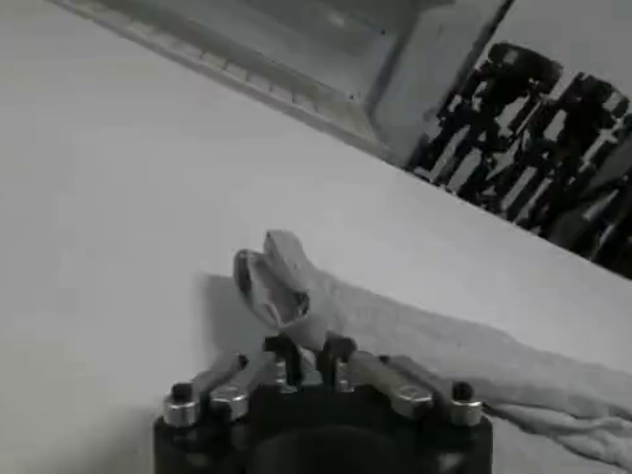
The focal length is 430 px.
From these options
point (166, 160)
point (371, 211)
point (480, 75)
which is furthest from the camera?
point (480, 75)

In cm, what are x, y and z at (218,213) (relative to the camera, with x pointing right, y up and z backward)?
(-7.4, 1.8, -31.7)

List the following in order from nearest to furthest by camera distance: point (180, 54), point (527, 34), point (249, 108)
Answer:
point (249, 108)
point (180, 54)
point (527, 34)

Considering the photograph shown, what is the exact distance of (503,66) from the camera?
3.663ft

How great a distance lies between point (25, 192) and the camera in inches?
9.16

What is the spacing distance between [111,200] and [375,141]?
88.5 centimetres

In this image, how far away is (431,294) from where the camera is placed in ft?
1.226

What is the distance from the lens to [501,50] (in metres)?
1.176

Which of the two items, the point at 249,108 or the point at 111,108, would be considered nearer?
the point at 111,108

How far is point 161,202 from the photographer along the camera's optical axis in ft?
0.955

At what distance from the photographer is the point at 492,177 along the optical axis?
4.080 ft

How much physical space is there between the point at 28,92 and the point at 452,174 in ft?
3.336

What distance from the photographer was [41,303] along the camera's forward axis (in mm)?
182

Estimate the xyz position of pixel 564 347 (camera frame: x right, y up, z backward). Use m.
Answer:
(0.229, -0.102, -0.409)

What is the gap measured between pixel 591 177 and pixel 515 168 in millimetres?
406

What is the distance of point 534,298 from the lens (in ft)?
1.584

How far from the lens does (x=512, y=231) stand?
67.8 cm

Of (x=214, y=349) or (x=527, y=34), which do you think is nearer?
(x=214, y=349)

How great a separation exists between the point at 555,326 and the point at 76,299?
434mm

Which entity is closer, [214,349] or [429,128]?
[214,349]

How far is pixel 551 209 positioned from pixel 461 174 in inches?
17.52

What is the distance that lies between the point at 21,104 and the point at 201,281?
0.213m

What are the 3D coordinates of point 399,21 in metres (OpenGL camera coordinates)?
(0.233, 0.608, -1.223)
